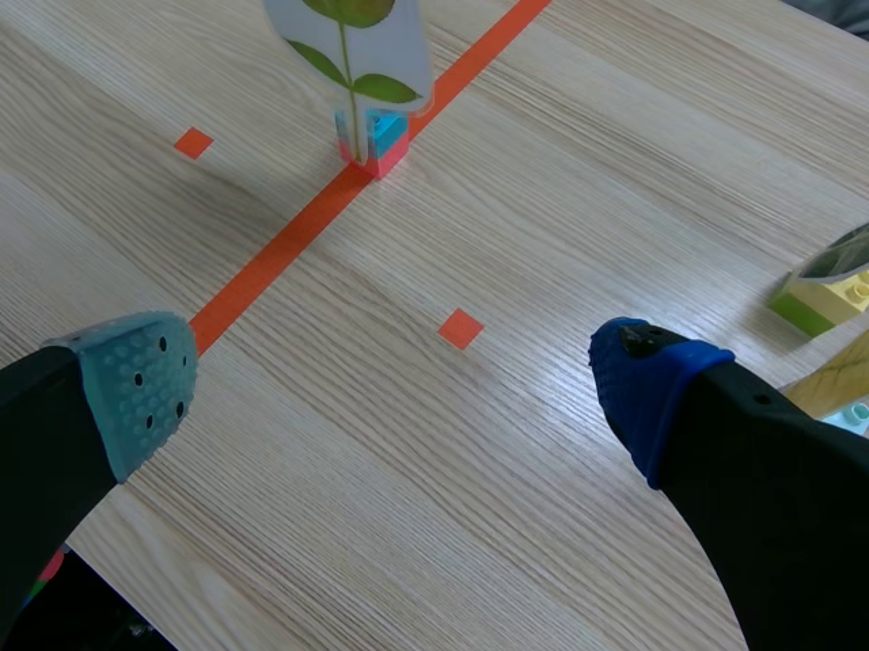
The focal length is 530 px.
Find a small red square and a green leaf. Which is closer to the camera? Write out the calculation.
Small red square: pixel (459, 328), depth ≈ 31.9 cm
Green leaf: pixel (378, 87), depth ≈ 27.0 cm
Comparison: 27.0 < 31.9
Closer: green leaf
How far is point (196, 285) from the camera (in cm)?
31.6
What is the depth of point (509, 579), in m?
0.268
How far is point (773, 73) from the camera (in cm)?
42.3
